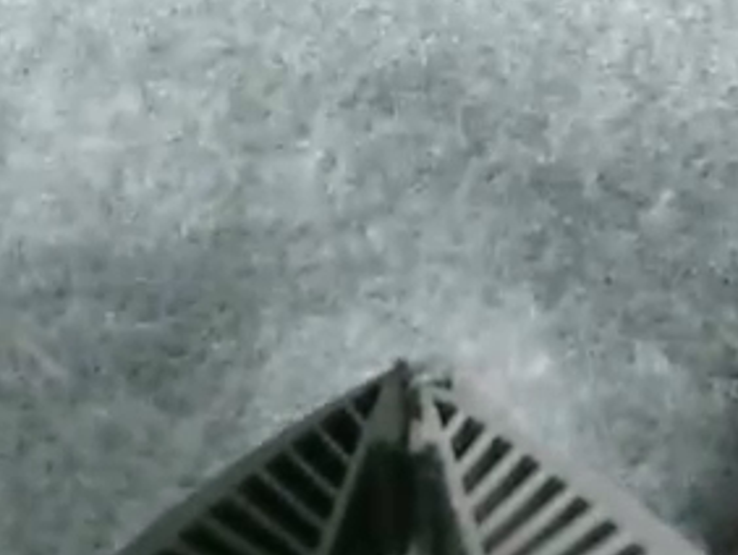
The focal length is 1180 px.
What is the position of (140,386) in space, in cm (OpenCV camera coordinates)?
(-3.3, 1.6, 17.6)

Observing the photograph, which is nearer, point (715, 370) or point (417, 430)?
point (417, 430)

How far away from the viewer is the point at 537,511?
104mm

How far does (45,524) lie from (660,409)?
0.089m

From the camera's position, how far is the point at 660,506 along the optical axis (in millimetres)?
168

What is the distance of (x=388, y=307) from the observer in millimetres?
178

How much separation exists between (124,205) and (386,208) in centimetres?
4.0

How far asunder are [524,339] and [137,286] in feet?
0.192

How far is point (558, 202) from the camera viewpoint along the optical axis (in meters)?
0.182

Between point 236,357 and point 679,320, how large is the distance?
6.6cm

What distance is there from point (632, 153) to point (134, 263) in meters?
0.079

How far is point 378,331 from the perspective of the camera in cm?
17.7

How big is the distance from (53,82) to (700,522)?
0.119m

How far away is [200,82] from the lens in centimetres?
18.9

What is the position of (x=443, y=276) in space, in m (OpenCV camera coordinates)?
(0.011, 0.000, 0.179)

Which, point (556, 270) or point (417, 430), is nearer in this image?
point (417, 430)

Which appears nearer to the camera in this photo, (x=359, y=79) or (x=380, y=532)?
(x=380, y=532)

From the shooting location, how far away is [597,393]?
173 mm

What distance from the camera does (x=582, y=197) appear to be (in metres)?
0.182

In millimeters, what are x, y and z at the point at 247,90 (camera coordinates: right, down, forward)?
(-19, -30, 188)

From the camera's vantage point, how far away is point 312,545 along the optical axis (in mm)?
107
